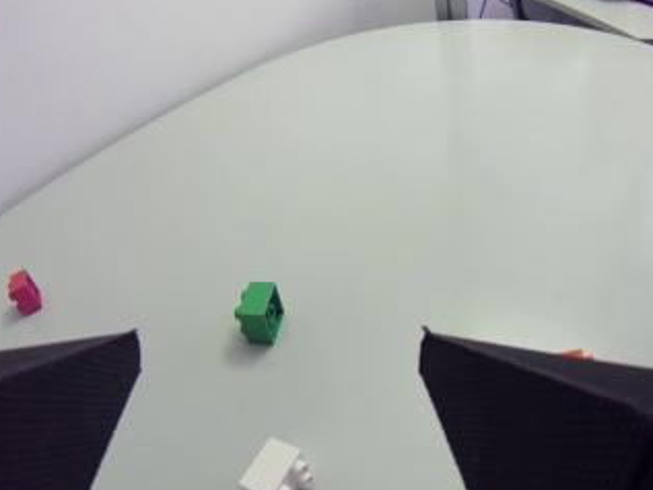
Work out which of the spot at (542, 425) and the spot at (120, 441) is closer to the camera.
The spot at (542, 425)

What distance is the spot at (450, 169) from the camera at? [cm] No need to be exact.
45 centimetres

Can you tell how far the spot at (151, 93) is from the camera? [cm] No need to be exact.
70 centimetres

